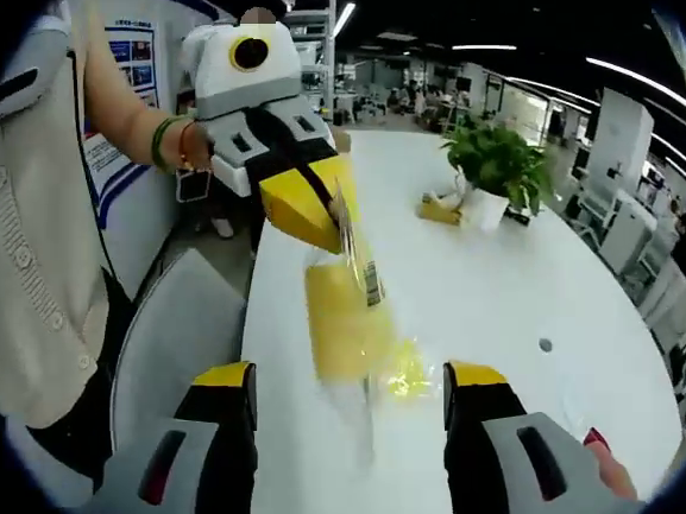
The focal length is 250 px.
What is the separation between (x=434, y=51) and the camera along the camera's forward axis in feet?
12.96

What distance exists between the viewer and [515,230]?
0.70m

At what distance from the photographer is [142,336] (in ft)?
0.83

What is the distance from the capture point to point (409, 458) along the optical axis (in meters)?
0.26

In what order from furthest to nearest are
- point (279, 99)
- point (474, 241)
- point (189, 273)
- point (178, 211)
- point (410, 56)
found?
point (410, 56)
point (178, 211)
point (474, 241)
point (189, 273)
point (279, 99)

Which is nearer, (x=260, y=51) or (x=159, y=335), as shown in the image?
(x=260, y=51)

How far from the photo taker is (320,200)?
113mm

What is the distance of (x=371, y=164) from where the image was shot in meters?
1.07

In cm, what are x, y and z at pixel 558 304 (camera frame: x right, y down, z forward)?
(54.4, 12.2, 45.4)

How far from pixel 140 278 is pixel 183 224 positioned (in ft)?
2.75

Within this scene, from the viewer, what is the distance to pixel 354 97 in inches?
192.50

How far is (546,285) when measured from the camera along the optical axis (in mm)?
504

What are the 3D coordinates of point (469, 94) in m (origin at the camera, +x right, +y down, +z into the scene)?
(2.735, -3.575, 4.130)

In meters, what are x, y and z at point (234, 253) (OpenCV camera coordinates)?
(-0.848, -0.027, 1.841)

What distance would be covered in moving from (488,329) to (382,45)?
6.39 metres

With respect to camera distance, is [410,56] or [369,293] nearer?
[369,293]

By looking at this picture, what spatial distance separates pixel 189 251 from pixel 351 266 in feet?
1.25

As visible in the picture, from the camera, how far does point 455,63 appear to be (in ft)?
12.87

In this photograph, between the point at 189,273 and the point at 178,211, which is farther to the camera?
the point at 178,211

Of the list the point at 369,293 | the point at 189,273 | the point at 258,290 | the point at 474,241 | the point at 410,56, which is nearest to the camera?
the point at 369,293

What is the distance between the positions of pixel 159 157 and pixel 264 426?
0.39m

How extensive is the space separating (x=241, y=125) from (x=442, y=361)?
433 mm

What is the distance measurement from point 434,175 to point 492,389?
1.08m
